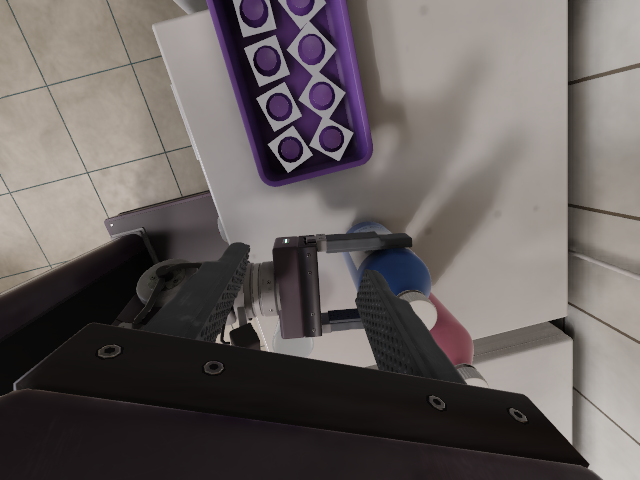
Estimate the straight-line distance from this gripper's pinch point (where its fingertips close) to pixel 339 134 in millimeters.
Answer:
286

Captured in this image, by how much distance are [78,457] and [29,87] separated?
163.1 cm

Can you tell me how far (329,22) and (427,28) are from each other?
133 mm

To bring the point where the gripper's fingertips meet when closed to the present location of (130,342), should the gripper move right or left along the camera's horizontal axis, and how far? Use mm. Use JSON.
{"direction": "left", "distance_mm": 31}

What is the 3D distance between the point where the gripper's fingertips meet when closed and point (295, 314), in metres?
0.166

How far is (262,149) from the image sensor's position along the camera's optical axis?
41.8 centimetres

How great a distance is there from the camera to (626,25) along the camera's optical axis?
37.6 centimetres

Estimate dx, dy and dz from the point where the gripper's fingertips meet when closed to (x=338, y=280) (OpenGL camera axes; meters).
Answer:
(0.040, -0.046, -0.316)

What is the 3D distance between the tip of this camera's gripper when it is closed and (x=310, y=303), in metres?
0.159

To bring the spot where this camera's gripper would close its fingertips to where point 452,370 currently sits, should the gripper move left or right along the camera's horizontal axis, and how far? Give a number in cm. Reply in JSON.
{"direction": "right", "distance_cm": 5.4}

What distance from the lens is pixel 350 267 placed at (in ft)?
1.276

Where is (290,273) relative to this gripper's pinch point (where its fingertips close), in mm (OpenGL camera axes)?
(-22, -15, -138)

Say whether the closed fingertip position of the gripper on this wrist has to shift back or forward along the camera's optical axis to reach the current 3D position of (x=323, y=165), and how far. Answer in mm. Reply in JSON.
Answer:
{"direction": "forward", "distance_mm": 242}

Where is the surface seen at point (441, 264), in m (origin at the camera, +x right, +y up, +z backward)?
(0.205, -0.041, -0.504)

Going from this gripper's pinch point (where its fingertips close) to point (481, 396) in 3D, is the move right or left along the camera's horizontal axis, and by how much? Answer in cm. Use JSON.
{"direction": "right", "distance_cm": 5.0}

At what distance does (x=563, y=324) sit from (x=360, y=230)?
516 millimetres

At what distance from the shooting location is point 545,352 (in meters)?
0.570

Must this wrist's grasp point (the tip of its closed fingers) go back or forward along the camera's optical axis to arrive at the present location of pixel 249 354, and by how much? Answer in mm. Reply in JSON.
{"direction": "back", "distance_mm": 115}

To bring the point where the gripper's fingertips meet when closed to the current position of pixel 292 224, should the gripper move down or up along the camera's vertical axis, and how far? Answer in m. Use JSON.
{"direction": "up", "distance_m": 0.046}

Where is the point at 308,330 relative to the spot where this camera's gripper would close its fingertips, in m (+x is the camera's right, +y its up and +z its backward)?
(-0.004, -0.083, -0.160)
